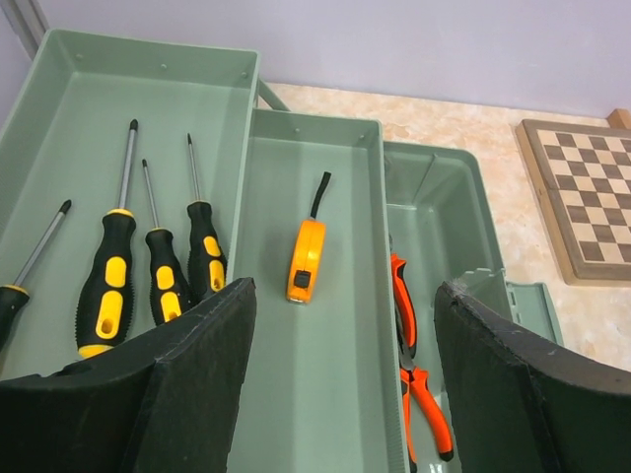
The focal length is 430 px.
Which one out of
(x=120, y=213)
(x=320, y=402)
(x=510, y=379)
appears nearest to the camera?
(x=510, y=379)

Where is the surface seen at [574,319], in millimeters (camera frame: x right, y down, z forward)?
(337, 109, 532)

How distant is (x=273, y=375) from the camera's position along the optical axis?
13.21 inches

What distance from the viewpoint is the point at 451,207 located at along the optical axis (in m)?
0.539

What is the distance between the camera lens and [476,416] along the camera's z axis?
10.0cm

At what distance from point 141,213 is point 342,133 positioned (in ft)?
0.723

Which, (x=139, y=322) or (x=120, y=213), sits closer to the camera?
(x=139, y=322)

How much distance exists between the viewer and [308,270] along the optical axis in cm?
33.1

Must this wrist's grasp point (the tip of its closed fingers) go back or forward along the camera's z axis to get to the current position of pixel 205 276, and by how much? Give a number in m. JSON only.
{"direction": "forward", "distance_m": 0.127}

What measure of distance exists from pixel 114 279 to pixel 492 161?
57.7cm

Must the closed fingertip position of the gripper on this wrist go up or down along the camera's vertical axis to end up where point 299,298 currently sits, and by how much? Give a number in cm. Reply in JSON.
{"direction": "down", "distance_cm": 3.2}

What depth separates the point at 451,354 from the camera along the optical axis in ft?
0.403

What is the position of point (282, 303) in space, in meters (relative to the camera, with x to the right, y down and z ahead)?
(-0.028, 0.057, 0.366)

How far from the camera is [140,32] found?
0.615 metres

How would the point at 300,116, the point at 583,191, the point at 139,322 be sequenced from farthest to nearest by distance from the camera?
the point at 583,191 > the point at 300,116 > the point at 139,322

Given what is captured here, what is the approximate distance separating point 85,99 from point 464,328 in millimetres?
377

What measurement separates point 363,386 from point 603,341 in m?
0.381

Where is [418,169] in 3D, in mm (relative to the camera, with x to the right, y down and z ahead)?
(130, -84, 529)

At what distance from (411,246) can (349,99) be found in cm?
27.9

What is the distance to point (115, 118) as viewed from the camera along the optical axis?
0.363 m

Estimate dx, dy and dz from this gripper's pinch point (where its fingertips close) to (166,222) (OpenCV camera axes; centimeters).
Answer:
(-11.7, -3.0, 16.8)

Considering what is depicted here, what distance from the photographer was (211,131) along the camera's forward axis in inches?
14.42

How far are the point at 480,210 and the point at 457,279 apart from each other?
0.092m

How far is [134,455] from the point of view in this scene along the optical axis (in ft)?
0.219

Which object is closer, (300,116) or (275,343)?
(275,343)

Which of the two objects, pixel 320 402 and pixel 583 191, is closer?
pixel 320 402

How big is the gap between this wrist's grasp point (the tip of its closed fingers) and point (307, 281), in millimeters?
187
